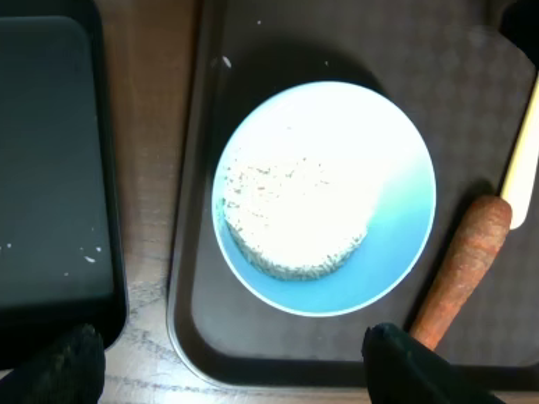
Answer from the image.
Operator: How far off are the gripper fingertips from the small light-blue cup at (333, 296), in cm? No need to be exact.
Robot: 18
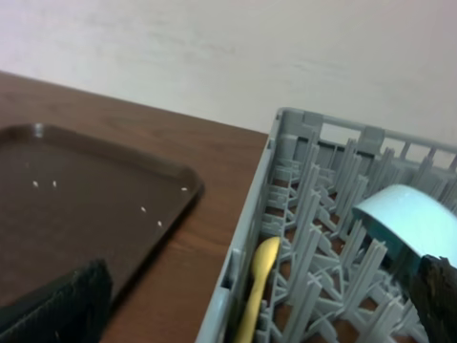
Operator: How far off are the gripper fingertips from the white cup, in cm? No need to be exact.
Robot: 20
